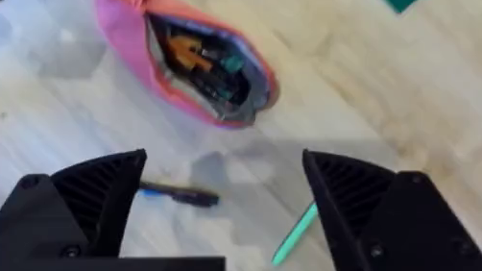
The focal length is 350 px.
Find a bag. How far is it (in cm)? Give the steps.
Position in the image: (192, 59)
Opposite edges: (95, 3), (269, 105)
Apparent size = sqrt((269 - 95)^2 + (105 - 3)^2) = 202 px
True size ≈ 21.8 cm
Distance = focal length * true size / apparent size = 350 * 21.8 / 202 = 37.8 cm
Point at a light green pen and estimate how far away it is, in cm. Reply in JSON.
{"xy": [295, 235], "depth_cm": 39.5}
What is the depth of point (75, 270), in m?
0.103
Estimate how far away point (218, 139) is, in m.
0.414
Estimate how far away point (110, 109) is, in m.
0.428
